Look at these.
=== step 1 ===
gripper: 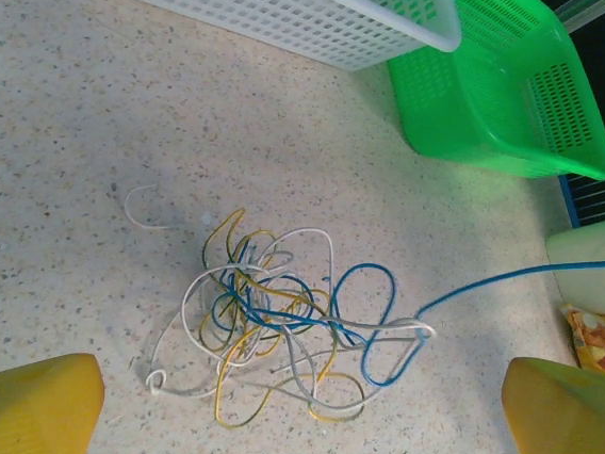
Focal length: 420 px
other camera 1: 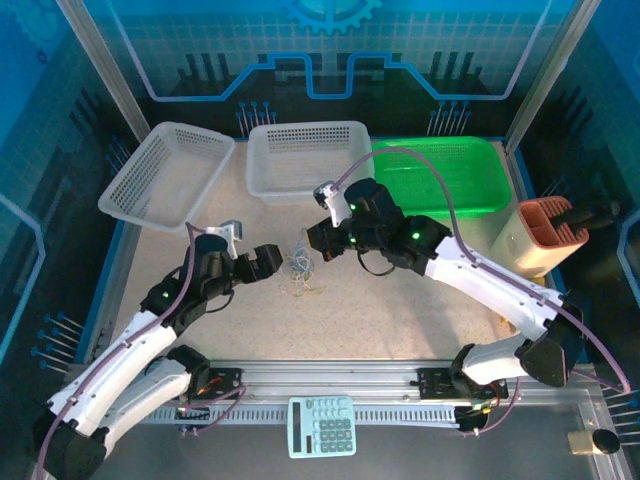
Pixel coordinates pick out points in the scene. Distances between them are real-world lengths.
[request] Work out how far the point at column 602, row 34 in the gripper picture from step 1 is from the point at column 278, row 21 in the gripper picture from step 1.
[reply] 0.702 m.
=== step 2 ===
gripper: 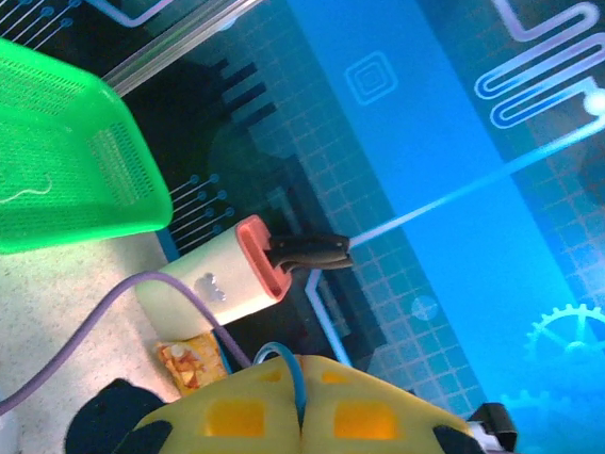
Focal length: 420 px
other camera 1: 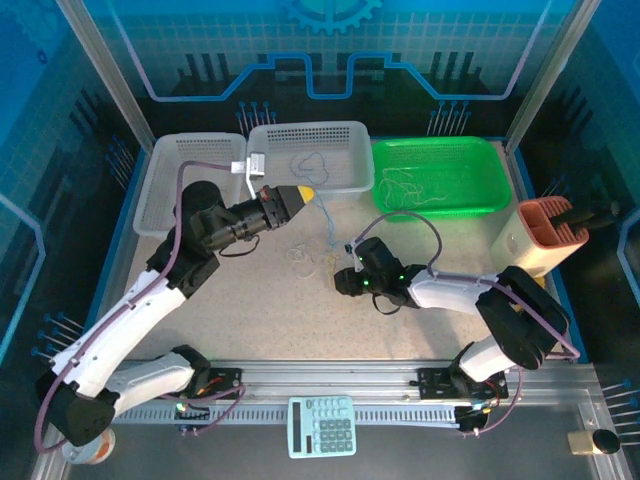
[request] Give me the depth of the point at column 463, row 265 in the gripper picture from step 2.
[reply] 0.695 m.
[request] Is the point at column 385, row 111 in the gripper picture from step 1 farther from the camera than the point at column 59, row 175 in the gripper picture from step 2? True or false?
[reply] False.
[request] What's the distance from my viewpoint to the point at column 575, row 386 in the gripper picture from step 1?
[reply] 0.075 m.
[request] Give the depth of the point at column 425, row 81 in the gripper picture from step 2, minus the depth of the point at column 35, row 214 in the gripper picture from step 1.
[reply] 0.471 m.
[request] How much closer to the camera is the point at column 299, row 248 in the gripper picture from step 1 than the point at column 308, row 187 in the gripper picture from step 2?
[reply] 0.430 m.
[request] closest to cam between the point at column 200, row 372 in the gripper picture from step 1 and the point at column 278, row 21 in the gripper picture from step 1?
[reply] The point at column 200, row 372 in the gripper picture from step 1.
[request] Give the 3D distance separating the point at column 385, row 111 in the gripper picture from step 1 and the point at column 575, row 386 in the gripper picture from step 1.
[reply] 0.412 m.
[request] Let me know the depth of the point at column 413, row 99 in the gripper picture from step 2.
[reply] 0.705 m.
